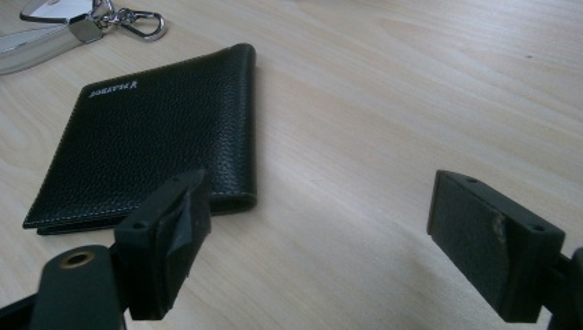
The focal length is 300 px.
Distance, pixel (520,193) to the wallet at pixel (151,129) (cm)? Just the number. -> 17.5
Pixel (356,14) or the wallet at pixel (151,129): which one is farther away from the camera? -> pixel (356,14)
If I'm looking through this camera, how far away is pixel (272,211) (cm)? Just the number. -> 14.0
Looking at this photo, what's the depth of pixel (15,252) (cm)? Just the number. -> 15.1
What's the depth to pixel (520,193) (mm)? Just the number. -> 126
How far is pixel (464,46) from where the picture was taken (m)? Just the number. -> 0.168
